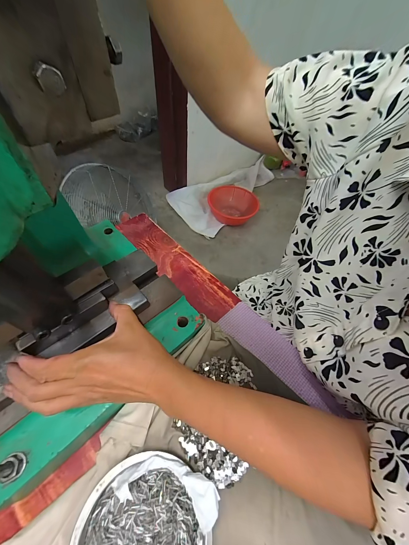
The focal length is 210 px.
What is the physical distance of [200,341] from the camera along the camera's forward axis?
0.287 m

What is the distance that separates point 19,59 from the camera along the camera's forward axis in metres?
0.096

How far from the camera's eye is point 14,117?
106mm

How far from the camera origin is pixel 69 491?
0.219m

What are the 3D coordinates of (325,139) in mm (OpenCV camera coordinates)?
(128, -140, 221)

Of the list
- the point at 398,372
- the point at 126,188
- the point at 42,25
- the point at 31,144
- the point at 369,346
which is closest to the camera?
the point at 42,25

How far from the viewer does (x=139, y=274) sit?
0.302 m

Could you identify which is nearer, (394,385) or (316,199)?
(394,385)

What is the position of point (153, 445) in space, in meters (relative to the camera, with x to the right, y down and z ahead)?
(-0.057, 0.196, 0.236)

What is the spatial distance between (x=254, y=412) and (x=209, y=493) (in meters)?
0.088

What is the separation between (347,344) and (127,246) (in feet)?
1.070

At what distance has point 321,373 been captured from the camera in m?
0.235

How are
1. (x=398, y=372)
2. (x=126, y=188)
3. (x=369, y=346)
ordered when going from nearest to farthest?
(x=398, y=372), (x=369, y=346), (x=126, y=188)

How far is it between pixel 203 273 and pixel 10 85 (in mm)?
326

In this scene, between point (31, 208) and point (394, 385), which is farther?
point (394, 385)

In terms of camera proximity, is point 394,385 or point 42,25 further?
point 394,385

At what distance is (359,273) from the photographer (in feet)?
0.699

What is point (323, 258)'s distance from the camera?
0.239m

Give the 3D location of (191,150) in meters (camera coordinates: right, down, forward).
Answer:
(-0.084, -0.774, 1.327)

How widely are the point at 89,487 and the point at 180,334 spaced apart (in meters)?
0.177

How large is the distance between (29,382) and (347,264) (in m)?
0.329

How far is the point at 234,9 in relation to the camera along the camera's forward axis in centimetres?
19.6

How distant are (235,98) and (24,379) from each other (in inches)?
14.84
